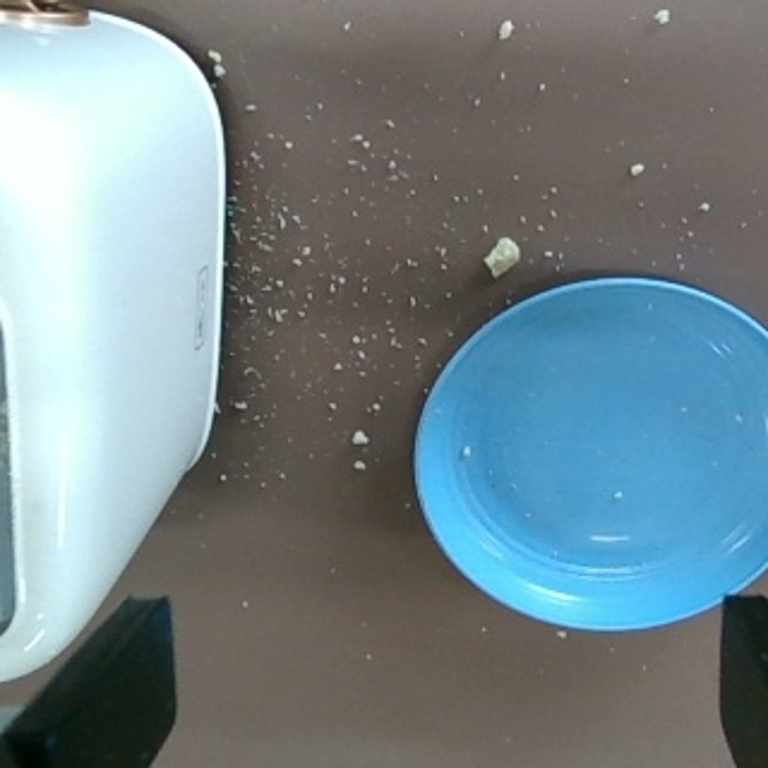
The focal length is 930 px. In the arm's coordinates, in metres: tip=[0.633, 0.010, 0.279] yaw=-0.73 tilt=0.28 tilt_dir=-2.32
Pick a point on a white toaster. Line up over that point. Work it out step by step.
White toaster: pixel (22, 279)
Spot straight below the gripper: (488, 178)
Offset right in the image ≈ -0.136 m
Offset up in the image ≈ 0.015 m (as if seen from straight overhead; perspective puts the point's pixel below the landing spot)
Image right, in the arm's axes = (cos(yaw), sin(yaw)) = (cos(-0.73), sin(-0.73)) = (0.745, -0.667)
Image up, in the arm's axes = (-sin(yaw), cos(yaw)) = (0.667, 0.745)
Move = offset right × image right + offset up × image up = -0.136 × (0.745, -0.667) + 0.015 × (0.667, 0.745) = (-0.091, 0.102) m
Goal = tip + move = (0.633, 0.010) + (-0.091, 0.102) = (0.542, 0.112) m
Distance to move = √((-0.091)² + 0.102²) = 0.137 m
Lined up before moving (within 0.02 m)? 0.137 ≥ 0.02, so no
